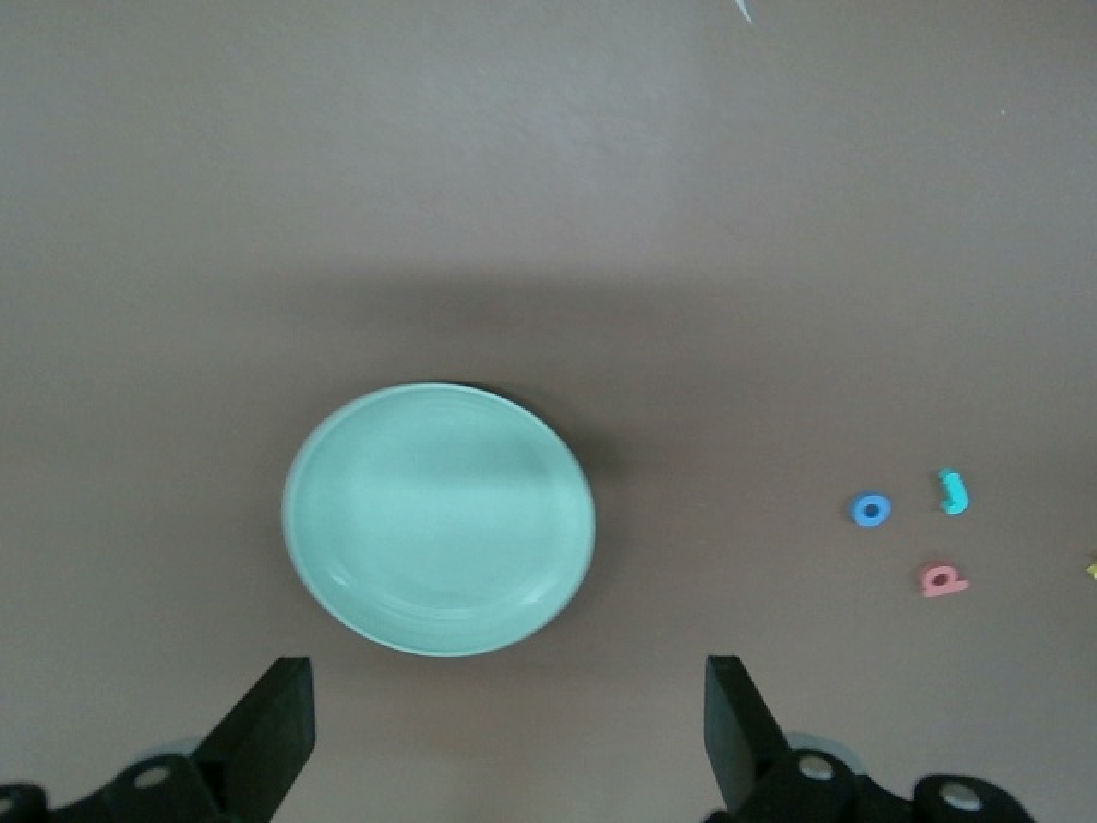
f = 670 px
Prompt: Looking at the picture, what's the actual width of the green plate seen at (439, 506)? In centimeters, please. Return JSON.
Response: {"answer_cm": 19.9}

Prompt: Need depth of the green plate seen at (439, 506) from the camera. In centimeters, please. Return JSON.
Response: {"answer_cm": 44.9}

